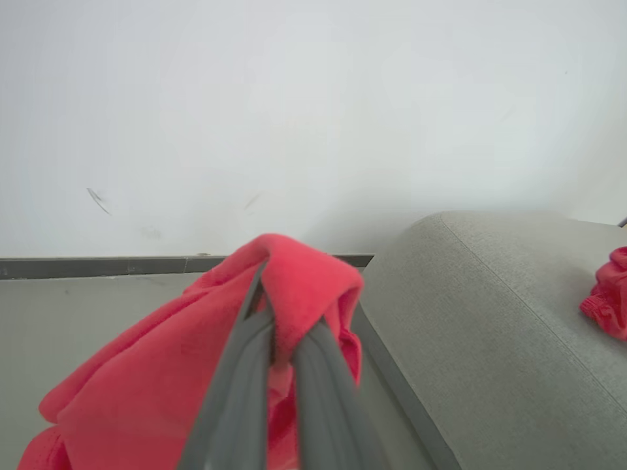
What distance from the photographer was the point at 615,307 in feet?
1.29

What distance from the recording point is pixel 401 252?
1.937ft

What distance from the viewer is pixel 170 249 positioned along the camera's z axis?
2.112 feet

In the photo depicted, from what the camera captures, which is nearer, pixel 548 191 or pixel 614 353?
pixel 614 353

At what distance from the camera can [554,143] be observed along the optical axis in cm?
91.0

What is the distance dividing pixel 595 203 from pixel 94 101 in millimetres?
1768

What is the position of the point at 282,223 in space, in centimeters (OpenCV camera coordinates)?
(-7.0, -2.5, 72.3)

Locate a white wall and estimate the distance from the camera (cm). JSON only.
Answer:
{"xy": [259, 98], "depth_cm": 51.4}

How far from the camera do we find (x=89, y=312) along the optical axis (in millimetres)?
537

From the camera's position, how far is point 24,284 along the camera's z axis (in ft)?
1.71

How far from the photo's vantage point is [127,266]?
61.7cm

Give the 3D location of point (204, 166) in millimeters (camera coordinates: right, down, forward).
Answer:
(-191, -121, 552)

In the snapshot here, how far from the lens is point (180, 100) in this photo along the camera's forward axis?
0.47 meters

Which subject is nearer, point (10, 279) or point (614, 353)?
point (614, 353)

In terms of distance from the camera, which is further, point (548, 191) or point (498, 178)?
point (548, 191)

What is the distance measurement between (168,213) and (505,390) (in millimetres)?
605

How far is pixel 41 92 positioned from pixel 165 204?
24.3cm

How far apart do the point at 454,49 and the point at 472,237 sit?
341 millimetres
